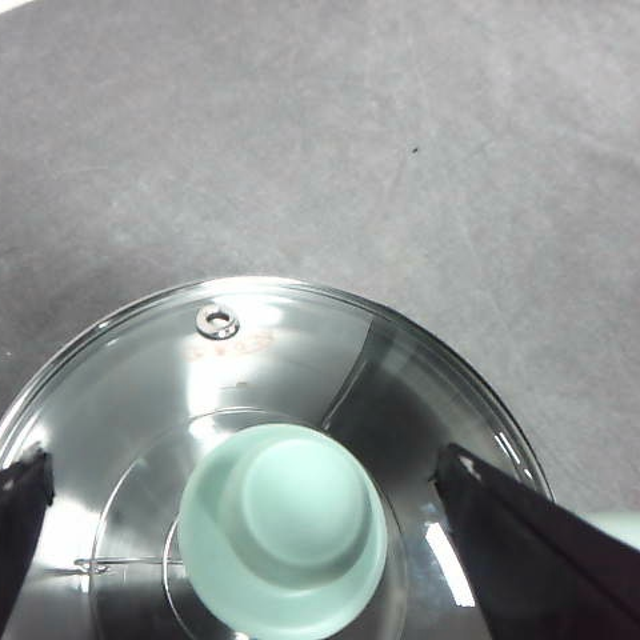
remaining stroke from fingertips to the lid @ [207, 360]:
0.071 metres.
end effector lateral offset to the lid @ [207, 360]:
0.013 metres to the left.
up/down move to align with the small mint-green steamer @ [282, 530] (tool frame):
0.011 metres down.
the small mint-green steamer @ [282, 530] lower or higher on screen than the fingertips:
Lower.
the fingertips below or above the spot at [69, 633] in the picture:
Above.
